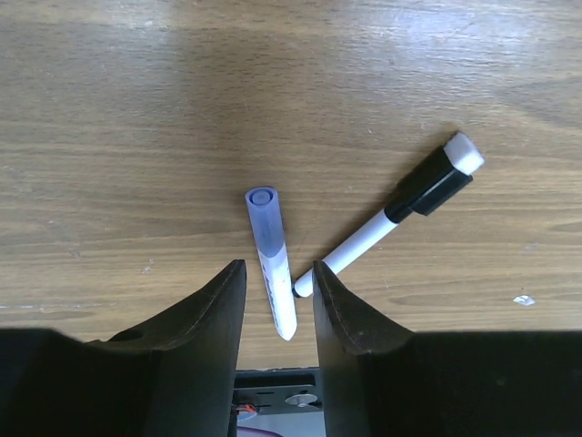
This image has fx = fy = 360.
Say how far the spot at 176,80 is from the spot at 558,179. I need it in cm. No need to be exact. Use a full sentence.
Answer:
Taking depth into account, the spot at 176,80 and the spot at 558,179 are 16 cm apart.
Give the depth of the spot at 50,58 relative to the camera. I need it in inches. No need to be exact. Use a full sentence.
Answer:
Seen from the camera, the spot at 50,58 lies at a depth of 4 in.
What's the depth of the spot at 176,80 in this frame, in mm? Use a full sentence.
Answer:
The spot at 176,80 has a depth from the camera of 104 mm.
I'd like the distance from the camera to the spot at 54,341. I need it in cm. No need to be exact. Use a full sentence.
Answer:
The depth of the spot at 54,341 is 4 cm.
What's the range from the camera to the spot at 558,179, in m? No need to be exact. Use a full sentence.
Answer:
The range from the camera to the spot at 558,179 is 0.15 m.
